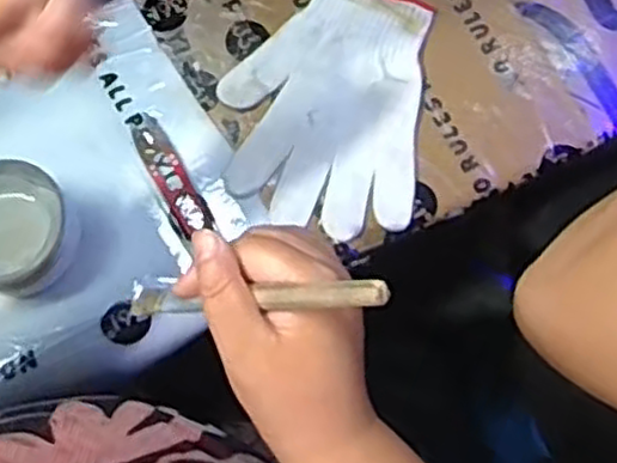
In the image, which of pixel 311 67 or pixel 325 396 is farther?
pixel 311 67

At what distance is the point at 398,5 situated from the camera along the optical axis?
61.8 cm

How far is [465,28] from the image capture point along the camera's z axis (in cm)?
63.0

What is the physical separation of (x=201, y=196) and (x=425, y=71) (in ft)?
0.618

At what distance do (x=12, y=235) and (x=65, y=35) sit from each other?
0.253 metres

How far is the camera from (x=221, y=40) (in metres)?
0.611

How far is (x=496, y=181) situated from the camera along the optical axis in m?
0.612

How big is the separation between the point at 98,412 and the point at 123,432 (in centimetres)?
2.4

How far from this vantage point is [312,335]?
38.5 cm

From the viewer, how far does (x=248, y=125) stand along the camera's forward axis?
60.0 cm

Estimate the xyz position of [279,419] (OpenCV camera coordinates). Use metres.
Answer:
(-0.015, 0.085, 0.391)

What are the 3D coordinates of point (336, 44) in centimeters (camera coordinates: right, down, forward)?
(2.0, -13.8, 61.0)

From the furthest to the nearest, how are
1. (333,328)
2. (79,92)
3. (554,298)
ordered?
1. (79,92)
2. (554,298)
3. (333,328)

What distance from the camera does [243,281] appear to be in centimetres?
38.7

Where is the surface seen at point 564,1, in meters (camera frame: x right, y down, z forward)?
(0.192, -0.175, 0.647)

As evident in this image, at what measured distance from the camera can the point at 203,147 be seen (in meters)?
0.593

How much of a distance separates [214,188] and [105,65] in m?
0.124

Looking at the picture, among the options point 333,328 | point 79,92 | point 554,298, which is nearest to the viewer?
point 333,328

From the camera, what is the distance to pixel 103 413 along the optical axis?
1.456 feet

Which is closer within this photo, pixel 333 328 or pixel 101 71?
pixel 333 328

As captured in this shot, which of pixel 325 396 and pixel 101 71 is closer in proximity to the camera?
pixel 325 396

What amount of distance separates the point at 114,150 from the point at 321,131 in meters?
0.149

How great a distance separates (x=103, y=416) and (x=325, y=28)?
12.78 inches
